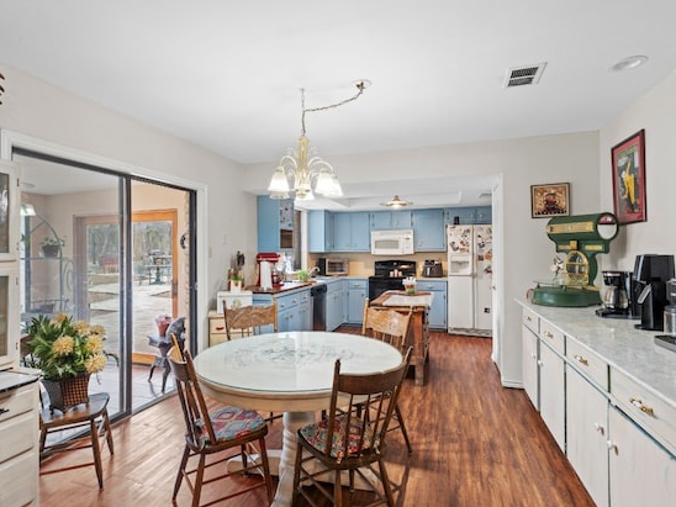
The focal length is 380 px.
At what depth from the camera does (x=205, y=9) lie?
166 centimetres

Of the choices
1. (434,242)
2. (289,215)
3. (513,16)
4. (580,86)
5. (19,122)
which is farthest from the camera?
(434,242)

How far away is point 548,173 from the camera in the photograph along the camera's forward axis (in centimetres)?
366

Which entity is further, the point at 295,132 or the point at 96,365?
the point at 295,132

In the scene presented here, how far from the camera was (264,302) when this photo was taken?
13.5 ft

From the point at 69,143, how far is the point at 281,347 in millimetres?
1941

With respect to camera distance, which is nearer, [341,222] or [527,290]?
[527,290]

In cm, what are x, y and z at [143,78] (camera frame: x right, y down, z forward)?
(-120, -108, 231)

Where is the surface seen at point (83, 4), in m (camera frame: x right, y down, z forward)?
(-1.10, -1.07, 1.60)

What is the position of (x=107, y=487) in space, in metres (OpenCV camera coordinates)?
(-1.30, 1.32, 2.11)

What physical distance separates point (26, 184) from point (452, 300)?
555 centimetres

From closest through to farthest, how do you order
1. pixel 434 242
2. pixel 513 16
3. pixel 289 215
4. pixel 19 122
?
pixel 513 16
pixel 19 122
pixel 289 215
pixel 434 242

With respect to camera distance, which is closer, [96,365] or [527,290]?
[96,365]

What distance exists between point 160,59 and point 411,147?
2580 mm

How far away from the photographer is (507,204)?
12.3 feet

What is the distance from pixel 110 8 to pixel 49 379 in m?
1.98

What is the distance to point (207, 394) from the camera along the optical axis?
183cm

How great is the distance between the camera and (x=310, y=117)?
3.06 meters

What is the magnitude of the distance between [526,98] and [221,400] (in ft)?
9.07

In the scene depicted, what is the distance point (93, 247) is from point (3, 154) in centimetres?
98

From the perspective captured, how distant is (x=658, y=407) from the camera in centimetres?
136

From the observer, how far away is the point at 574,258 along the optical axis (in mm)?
3211

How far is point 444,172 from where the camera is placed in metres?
3.92
